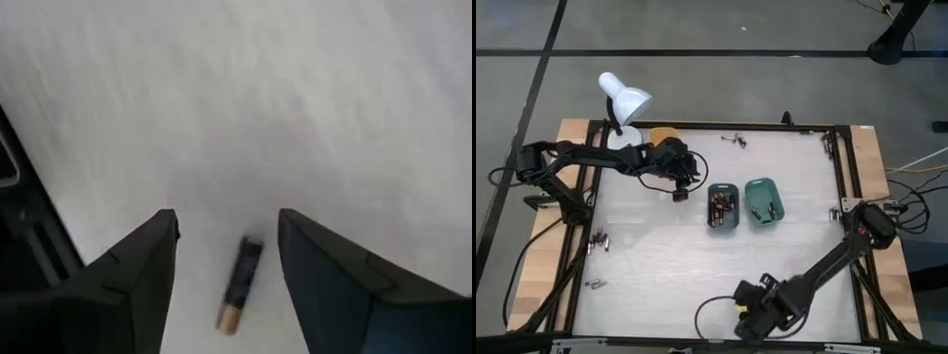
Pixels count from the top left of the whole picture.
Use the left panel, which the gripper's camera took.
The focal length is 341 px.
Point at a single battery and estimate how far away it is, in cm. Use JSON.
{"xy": [239, 283], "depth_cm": 15.2}
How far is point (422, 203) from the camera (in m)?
0.136
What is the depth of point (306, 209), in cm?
14.5
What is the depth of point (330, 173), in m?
0.142
